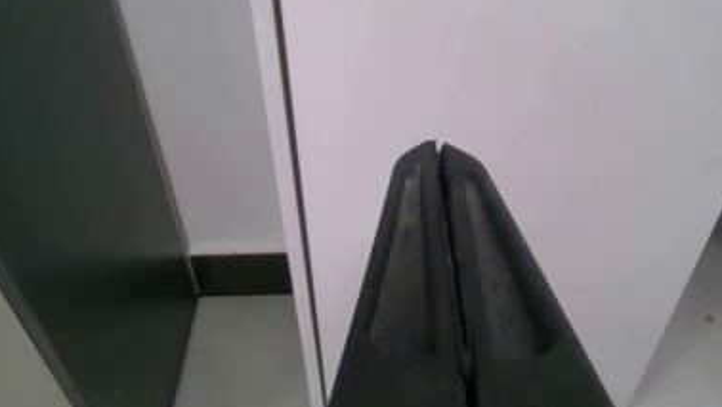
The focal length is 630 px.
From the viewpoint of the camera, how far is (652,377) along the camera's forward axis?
1.768 ft

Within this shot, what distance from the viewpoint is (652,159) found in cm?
32.0

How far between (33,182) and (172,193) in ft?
0.89

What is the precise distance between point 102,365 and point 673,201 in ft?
1.42

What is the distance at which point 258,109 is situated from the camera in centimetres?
60.9

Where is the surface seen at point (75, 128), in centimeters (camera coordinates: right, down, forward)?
(-20.7, -5.4, 46.5)

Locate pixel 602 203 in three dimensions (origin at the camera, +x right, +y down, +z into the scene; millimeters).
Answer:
(132, 0, 341)

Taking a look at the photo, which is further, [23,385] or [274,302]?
[274,302]

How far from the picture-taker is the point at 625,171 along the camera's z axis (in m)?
0.33

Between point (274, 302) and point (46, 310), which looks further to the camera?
point (274, 302)

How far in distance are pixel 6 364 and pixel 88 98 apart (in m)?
0.20

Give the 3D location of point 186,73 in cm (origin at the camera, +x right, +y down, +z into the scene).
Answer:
(-16.1, -12.0, 58.7)

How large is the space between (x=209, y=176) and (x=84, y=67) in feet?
0.69

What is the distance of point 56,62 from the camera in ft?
1.43

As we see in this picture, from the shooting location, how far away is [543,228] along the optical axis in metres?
0.35

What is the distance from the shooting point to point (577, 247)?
0.36 metres

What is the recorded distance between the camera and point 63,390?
469 mm

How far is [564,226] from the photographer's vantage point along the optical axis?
35.3cm

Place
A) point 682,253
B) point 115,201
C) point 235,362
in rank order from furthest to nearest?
point 235,362 > point 115,201 > point 682,253

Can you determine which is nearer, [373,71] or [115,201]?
[373,71]

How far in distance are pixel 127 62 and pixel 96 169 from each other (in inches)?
4.38

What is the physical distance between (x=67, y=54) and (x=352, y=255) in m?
0.26

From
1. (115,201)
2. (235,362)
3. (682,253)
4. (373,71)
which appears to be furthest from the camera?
(235,362)
